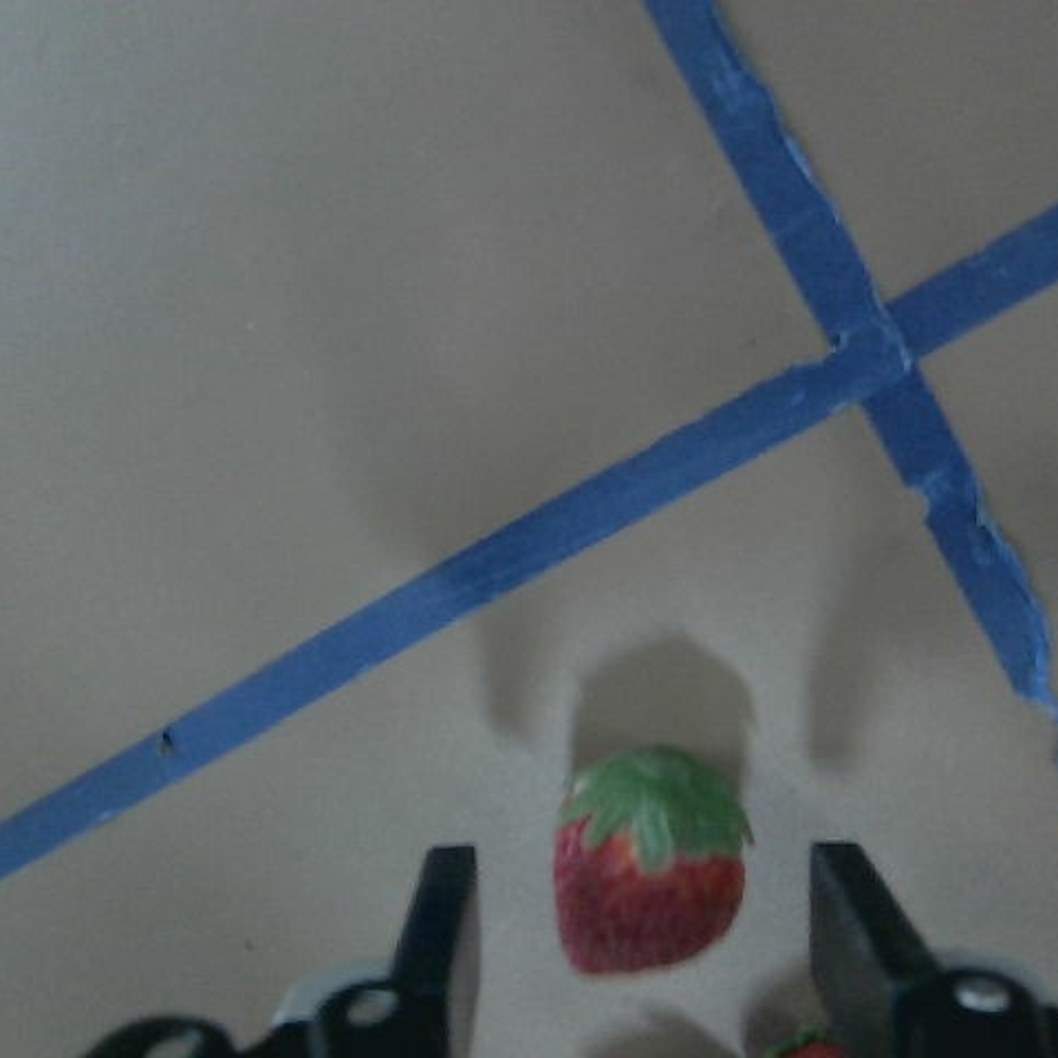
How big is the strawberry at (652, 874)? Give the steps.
Actual size ≈ 3.3 cm
Edges: (652, 748), (652, 966)
Size in pixels = 966 - 748 = 218 px
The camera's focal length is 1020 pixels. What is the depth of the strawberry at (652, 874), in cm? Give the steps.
Depth = focal length × actual size / size in pixels = 1020 × 3.3 / 218 = 15.4 cm
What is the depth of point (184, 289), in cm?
16.3
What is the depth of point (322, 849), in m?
0.187
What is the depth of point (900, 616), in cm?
16.3
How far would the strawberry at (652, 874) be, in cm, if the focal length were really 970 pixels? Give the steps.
Depth = focal length × actual size / size in pixels = 970 × 3.3 / 218 = 14.7 cm
